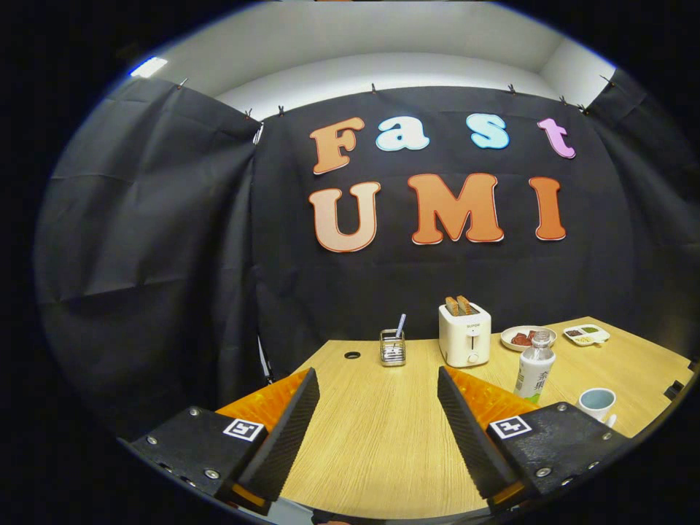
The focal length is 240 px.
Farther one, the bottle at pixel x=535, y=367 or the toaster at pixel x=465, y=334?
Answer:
toaster
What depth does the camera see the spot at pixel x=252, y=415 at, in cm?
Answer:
8.2
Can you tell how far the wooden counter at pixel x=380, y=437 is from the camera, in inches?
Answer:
12.3
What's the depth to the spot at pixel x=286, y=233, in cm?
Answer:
97.1
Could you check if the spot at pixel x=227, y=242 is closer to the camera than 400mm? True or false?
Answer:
False
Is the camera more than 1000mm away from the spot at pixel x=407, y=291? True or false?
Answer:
False
